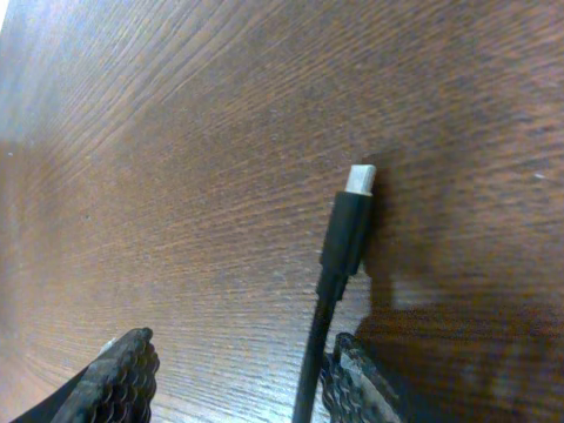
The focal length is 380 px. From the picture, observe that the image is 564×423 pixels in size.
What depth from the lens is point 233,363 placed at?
0.135m

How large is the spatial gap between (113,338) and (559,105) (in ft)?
0.738

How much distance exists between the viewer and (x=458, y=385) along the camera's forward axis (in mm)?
82

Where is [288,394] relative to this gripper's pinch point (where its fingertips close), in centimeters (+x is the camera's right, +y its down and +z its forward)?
(1.1, 2.1, 2.2)

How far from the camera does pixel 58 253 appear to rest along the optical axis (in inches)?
11.53

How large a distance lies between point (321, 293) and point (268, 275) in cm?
3.0

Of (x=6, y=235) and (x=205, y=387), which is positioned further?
(x=6, y=235)

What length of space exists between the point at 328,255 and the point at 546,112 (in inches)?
1.96

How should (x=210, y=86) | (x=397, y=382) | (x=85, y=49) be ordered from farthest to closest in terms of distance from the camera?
(x=85, y=49), (x=210, y=86), (x=397, y=382)

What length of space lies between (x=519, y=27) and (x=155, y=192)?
14.3 centimetres

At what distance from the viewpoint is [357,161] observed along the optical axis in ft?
0.317

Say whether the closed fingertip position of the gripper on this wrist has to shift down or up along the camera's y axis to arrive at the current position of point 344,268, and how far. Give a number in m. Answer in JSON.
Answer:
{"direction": "up", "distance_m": 0.021}

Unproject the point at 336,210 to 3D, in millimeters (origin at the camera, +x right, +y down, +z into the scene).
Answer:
(13, 0, 92)

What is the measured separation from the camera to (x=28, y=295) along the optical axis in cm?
38.2

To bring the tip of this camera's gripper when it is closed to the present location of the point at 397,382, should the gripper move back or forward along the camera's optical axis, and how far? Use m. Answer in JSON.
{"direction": "back", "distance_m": 0.026}

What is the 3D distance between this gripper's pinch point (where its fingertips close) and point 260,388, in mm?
39

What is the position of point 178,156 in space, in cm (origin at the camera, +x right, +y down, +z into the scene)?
(-4.4, -2.3, 15.6)

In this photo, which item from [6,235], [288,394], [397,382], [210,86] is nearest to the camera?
[397,382]

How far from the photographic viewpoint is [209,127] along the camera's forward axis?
14.0 cm

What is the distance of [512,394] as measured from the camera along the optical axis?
75 mm

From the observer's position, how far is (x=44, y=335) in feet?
1.099

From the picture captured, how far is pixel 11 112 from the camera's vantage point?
41.9 centimetres

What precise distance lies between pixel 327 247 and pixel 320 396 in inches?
1.75

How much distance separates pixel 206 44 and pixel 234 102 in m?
0.030

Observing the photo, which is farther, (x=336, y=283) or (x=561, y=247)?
(x=336, y=283)

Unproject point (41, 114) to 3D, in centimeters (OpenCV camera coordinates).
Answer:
(-21.2, -8.6, 31.6)

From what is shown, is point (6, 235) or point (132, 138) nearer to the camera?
point (132, 138)
